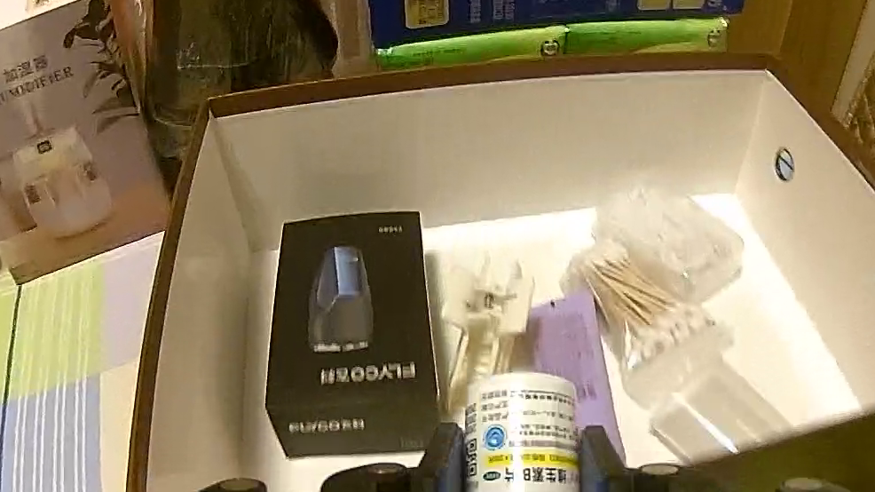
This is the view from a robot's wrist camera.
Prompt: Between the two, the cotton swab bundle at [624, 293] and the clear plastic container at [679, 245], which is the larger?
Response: the clear plastic container

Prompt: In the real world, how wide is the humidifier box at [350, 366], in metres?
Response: 0.078 m

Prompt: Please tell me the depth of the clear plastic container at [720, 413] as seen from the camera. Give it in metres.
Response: 0.340 m

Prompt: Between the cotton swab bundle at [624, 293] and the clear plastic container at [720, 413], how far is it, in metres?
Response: 0.086 m

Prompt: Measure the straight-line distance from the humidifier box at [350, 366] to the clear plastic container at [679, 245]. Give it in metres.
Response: 0.205 m

